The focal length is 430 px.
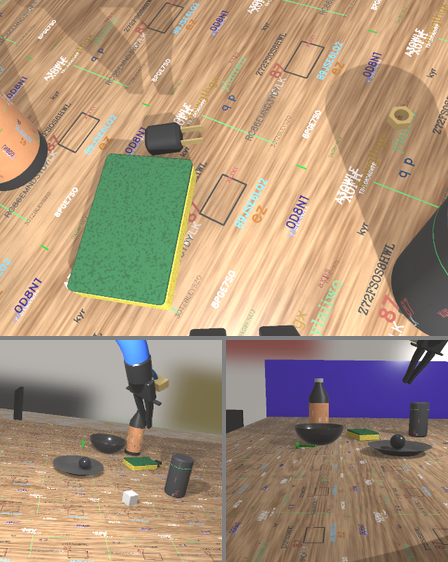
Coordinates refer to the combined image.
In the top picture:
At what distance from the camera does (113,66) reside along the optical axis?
42.1cm

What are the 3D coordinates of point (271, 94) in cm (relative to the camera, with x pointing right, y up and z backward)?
(4.1, 6.4, -38.1)

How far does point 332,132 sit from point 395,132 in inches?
1.86

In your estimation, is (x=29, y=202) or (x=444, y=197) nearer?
(x=444, y=197)

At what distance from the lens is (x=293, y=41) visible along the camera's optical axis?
40.6 cm

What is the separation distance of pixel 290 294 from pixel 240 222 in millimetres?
64

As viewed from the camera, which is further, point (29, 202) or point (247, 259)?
point (29, 202)

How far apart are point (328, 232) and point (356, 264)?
0.029 metres

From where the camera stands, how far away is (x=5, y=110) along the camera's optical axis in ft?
1.056

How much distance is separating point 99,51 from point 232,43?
136mm

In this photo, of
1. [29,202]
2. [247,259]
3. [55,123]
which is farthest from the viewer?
[55,123]

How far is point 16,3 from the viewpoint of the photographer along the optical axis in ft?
1.598

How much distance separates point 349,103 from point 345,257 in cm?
13.2

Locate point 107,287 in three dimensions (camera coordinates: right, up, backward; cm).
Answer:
(-8.1, -8.3, -29.2)

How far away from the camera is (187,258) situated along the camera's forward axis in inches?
12.66

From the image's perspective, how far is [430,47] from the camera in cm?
38.3

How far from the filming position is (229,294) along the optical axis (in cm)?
30.6

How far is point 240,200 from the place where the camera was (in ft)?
1.109

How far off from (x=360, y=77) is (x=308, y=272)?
17.6 cm

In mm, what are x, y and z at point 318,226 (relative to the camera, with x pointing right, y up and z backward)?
(70, -43, -321)

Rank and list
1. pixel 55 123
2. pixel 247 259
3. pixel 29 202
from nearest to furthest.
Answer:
pixel 247 259 < pixel 29 202 < pixel 55 123

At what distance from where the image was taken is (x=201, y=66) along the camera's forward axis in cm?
40.7
